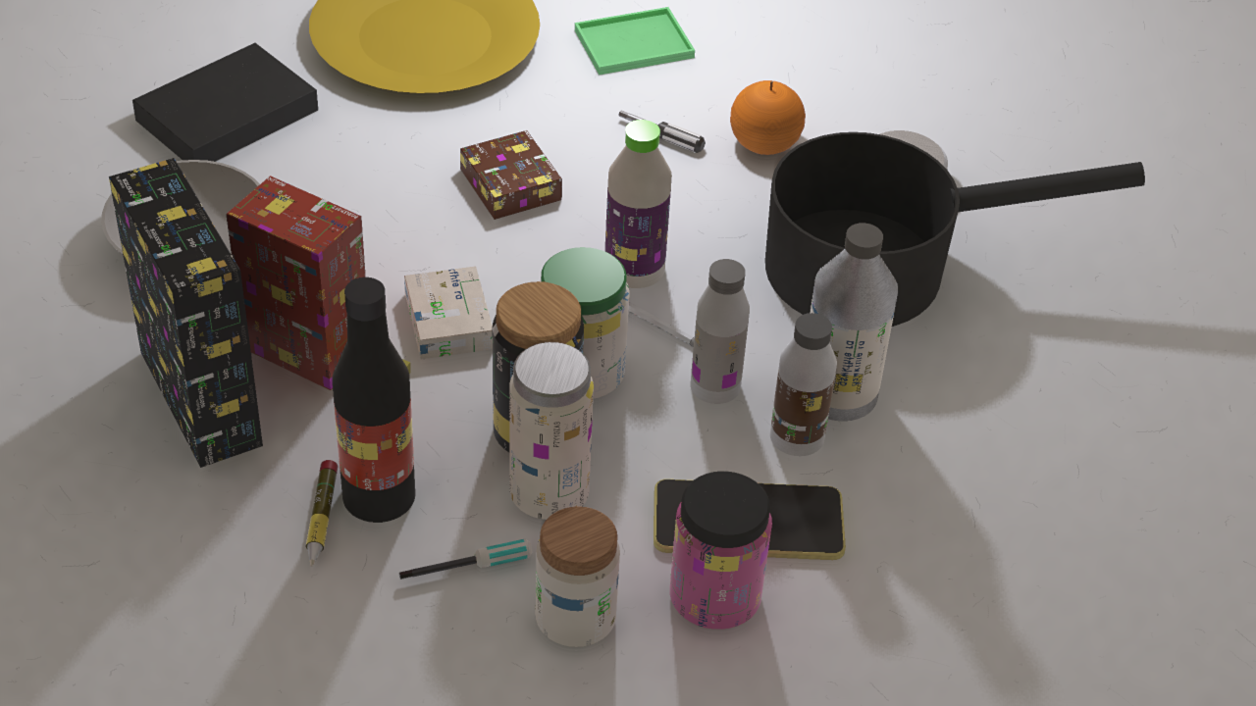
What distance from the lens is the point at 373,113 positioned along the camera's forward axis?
2.008 meters

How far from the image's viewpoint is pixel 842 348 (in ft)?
5.488

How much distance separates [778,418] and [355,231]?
0.386 metres

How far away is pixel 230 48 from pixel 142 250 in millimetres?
548

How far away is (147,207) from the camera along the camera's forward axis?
62.52 inches

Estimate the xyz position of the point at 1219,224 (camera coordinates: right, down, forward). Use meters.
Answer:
(0.573, -0.125, 1.941)

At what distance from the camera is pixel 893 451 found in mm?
1711

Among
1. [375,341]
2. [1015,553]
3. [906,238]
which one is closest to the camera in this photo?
[375,341]

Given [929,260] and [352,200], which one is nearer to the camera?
[929,260]

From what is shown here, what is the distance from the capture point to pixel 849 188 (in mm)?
1909

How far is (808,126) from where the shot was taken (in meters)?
2.022

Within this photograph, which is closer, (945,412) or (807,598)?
(807,598)

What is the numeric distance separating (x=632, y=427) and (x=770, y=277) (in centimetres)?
22.7

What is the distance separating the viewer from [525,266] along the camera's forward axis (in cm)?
185.7

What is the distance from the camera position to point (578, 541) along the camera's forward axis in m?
1.492

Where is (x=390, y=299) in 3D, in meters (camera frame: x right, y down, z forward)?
(-0.216, -0.049, 1.818)

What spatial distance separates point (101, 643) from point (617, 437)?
457 mm
